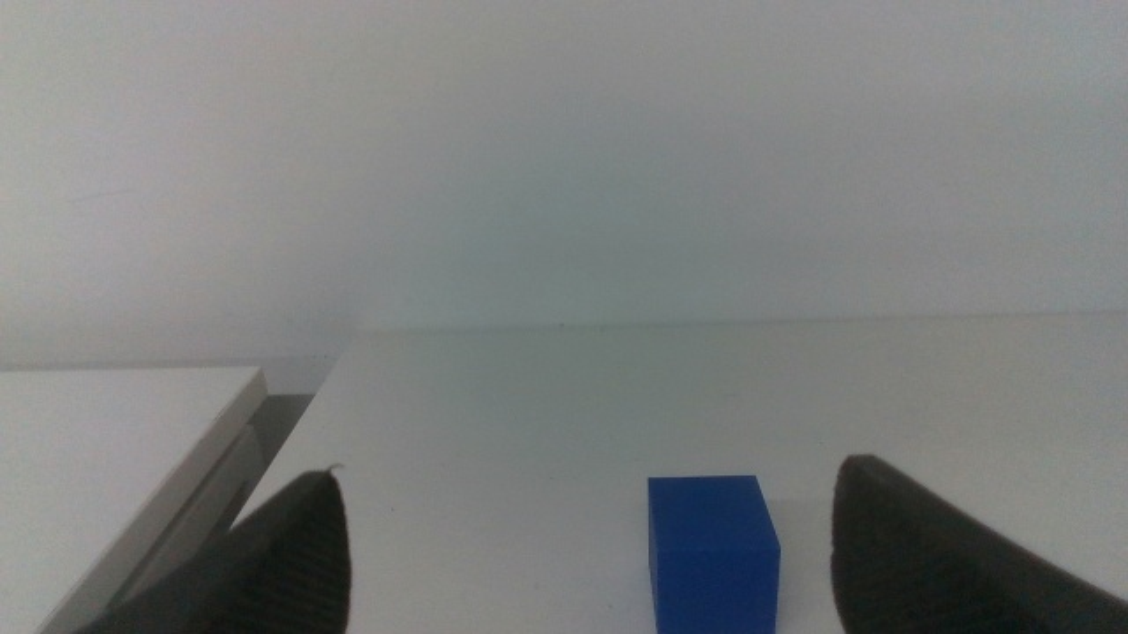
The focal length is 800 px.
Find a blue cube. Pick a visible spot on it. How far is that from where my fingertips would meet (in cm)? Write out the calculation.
Where the fingertips would meet: at (590, 525), depth ~ 11.9 cm
Blue cube: at (712, 550), depth ~ 31.6 cm
Ahead = object depth - fingertip depth = 31.6 - 11.9 = 19.7 cm
Right of the fingertips ~ 5.5 cm
Down from the fingertips ~ 6.1 cm
Straight-line distance = sqrt(ahead**2 + right**2 + down**2) = sqrt(19.7**2 + 5.5**2 + 6.1**2) = 21.3 cm
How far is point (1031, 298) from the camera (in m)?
0.620
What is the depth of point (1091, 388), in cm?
52.0
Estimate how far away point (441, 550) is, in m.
0.409
